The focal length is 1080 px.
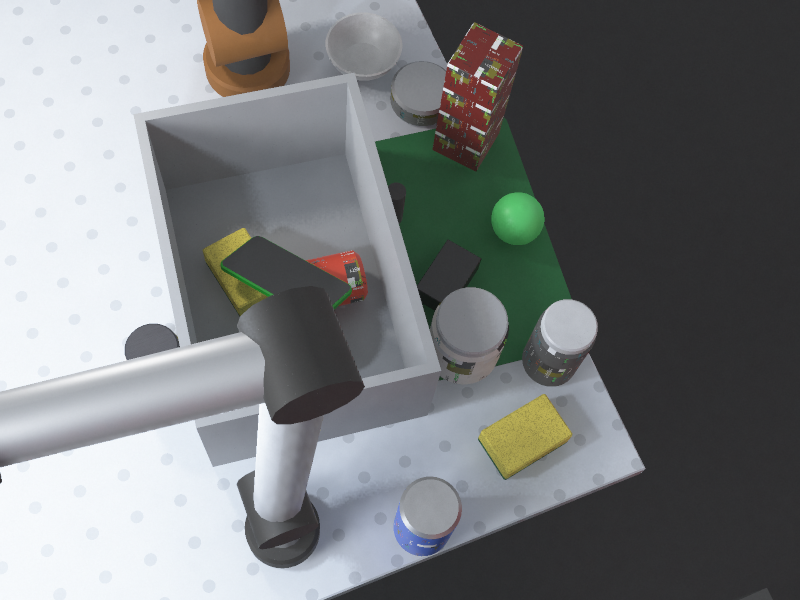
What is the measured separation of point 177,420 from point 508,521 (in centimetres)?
64.1

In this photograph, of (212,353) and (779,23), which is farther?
(779,23)

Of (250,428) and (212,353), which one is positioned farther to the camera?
(250,428)

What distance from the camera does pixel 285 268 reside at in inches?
49.97

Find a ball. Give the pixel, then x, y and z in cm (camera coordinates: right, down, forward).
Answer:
(517, 218), at (14.5, -10.0, 132.5)

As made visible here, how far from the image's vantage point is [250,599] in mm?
1197

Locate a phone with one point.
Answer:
[280,271]

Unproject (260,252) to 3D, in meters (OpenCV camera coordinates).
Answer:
(-0.167, -0.057, 1.286)

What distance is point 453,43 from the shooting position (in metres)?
2.438

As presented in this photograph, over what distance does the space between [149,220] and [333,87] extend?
0.300m

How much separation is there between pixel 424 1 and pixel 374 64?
3.530 ft

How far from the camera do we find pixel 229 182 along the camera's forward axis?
1.388 metres

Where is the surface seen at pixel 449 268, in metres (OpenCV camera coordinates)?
(0.061, -0.039, 1.326)

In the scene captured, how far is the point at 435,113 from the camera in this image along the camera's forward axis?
1413 millimetres

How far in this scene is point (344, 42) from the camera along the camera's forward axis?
57.95 inches

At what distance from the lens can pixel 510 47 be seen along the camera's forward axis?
1257 mm

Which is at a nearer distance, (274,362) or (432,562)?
(274,362)

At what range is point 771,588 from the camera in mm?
2018

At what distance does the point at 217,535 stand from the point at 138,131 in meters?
0.467
